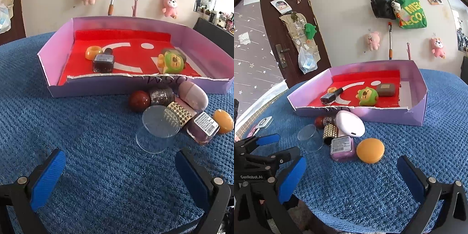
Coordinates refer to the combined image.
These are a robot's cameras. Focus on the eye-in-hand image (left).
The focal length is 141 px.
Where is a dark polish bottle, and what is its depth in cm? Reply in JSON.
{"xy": [103, 62], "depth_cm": 20.9}
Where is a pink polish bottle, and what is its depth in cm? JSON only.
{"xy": [203, 127], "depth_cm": 14.1}
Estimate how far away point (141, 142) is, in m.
0.15
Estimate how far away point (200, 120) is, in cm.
14.8
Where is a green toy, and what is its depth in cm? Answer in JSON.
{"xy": [174, 61], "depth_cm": 21.2}
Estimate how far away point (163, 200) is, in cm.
10.6
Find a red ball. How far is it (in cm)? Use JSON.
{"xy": [140, 101], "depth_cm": 16.2}
